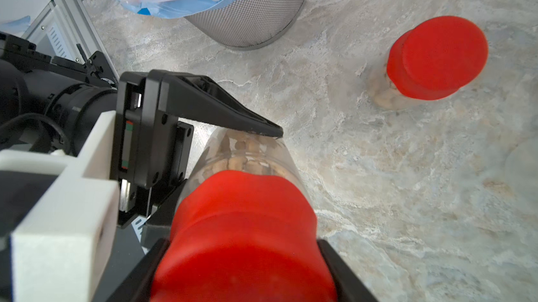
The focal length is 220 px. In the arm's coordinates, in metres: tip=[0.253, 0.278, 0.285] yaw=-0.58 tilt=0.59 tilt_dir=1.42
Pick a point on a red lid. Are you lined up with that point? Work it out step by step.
Red lid: pixel (439, 55)
Going straight down, the gripper lands at: (247, 250)
Error right in the picture ≈ 0.145 m
Error up in the picture ≈ 0.121 m
Picture right, in the arm's axes = (cos(yaw), sin(yaw)) = (cos(-0.58), sin(-0.58)) = (0.836, -0.548)
Picture up, in the arm's axes = (-sin(yaw), cos(yaw)) = (0.548, 0.836)
Move = error right × picture right + error up × picture up = 0.145 × (0.836, -0.548) + 0.121 × (0.548, 0.836) = (0.188, 0.022) m
New position = tip + move = (0.253, 0.278) + (0.188, 0.022) = (0.441, 0.300) m
Length of the move = √(0.188² + 0.022²) = 0.189 m
Lined up (within 0.02 m)? 0.189 ≥ 0.02, so no
